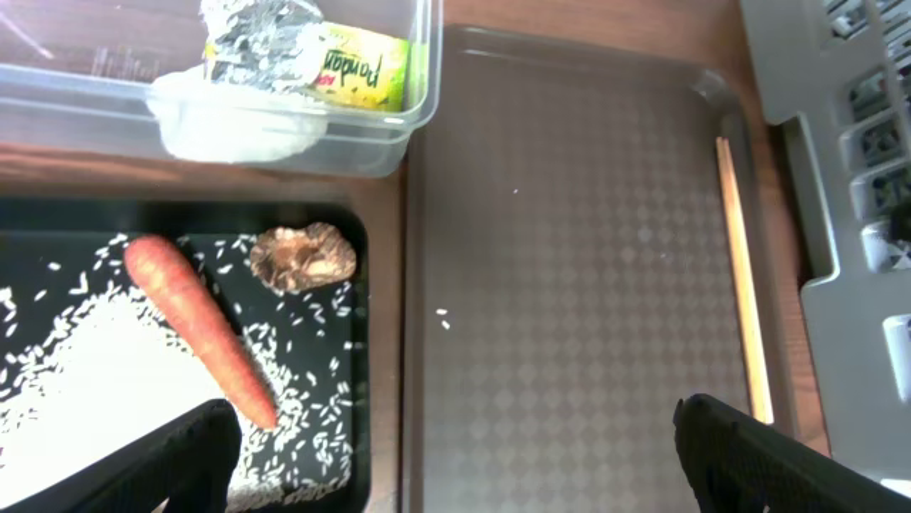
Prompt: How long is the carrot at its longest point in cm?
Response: 13.1 cm

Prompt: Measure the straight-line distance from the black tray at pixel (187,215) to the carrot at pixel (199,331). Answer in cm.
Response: 7.3 cm

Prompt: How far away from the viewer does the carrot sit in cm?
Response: 26.6 cm

